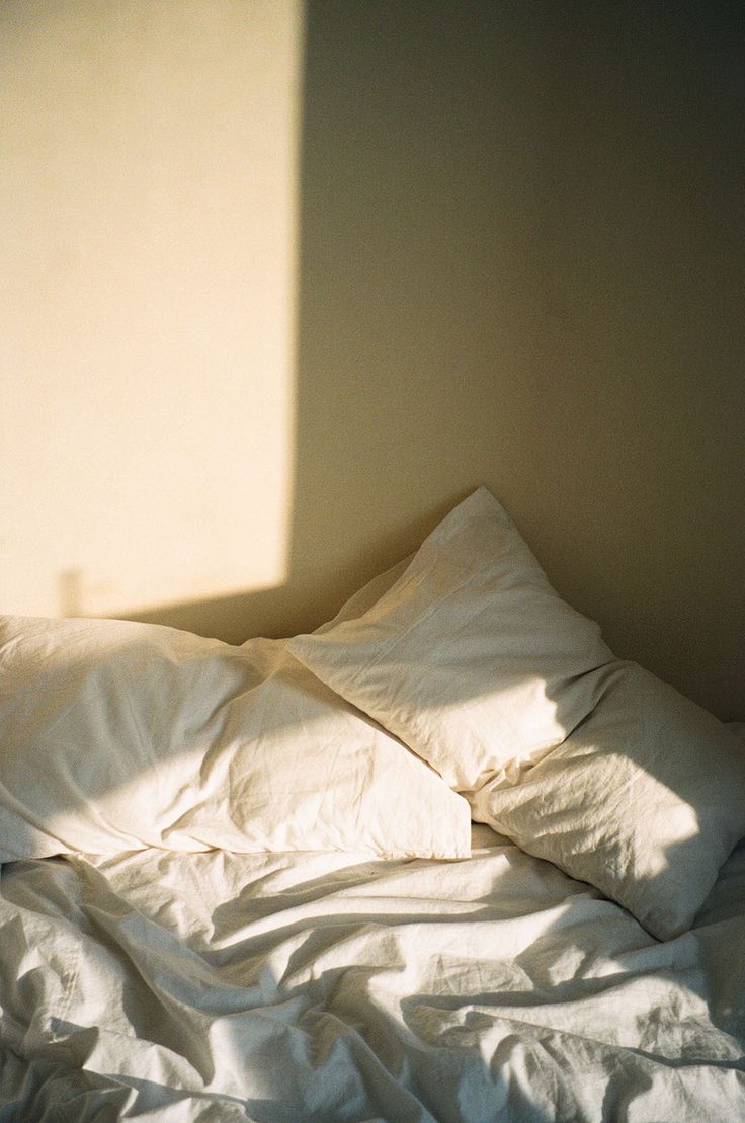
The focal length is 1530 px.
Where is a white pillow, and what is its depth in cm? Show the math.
Position in the image: (467, 652)
Edges: (297, 637), (592, 684)
Apparent size = sqrt((592 - 297)**2 + (684 - 637)**2) = 299 px
Actual size ~ 50.0 cm
Depth = focal length * actual size / apparent size = 1530 * 50.0 / 299 = 255.9 cm
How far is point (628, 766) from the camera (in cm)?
242.7
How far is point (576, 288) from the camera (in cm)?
275.7
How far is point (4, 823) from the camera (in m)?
2.396
